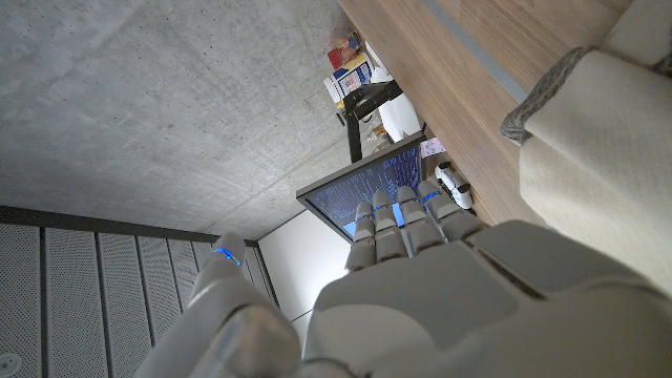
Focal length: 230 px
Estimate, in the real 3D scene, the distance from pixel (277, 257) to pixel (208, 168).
about 1.36 metres
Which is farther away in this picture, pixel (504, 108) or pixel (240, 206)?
pixel (240, 206)
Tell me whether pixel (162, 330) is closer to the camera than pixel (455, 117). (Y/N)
N
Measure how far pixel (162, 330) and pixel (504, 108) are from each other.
about 1.75 metres
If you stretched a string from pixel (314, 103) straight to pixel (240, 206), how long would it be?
about 1.02 metres
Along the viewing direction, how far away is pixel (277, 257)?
about 2.52 metres
